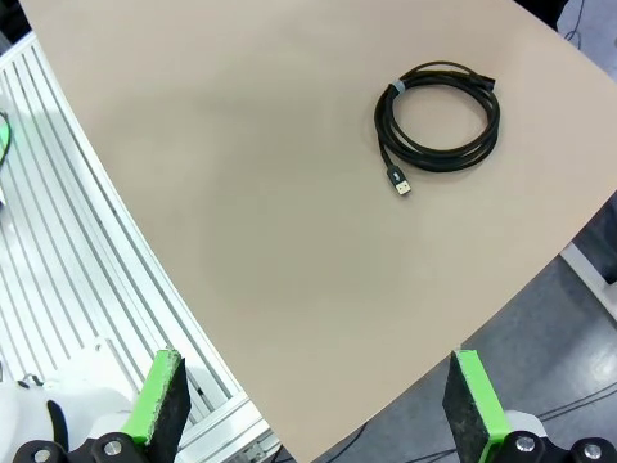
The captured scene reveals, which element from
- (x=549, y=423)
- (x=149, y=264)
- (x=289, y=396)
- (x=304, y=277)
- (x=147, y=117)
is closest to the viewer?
(x=289, y=396)

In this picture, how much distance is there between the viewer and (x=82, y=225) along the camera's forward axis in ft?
2.299

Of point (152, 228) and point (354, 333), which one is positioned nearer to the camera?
point (354, 333)

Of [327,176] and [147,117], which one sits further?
[147,117]

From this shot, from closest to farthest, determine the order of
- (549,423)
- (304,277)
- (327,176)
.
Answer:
(304,277), (327,176), (549,423)

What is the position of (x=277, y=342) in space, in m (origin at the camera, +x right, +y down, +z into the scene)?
(-0.030, 0.107, 0.444)

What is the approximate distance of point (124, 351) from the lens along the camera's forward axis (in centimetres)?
61.1

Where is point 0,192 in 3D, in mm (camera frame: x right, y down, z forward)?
(-589, -81, 760)

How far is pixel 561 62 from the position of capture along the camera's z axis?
526 millimetres

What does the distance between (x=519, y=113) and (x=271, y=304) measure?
0.359m

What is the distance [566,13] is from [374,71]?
177.2 cm

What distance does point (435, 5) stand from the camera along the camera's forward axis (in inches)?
23.08

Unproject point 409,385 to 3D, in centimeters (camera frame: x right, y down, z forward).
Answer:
(9.4, 14.2, 41.2)

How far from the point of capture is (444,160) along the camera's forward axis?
1.566ft

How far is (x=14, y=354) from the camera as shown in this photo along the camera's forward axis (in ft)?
2.070

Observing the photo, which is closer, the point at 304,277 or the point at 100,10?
the point at 304,277

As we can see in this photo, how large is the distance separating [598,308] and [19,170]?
1.566 meters

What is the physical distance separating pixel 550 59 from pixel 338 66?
282 millimetres

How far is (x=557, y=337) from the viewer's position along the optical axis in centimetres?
123.7

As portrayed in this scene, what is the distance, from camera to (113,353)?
1.989ft

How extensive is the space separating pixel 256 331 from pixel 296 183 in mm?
165

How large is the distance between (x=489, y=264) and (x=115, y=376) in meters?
0.498

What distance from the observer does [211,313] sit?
46.4cm
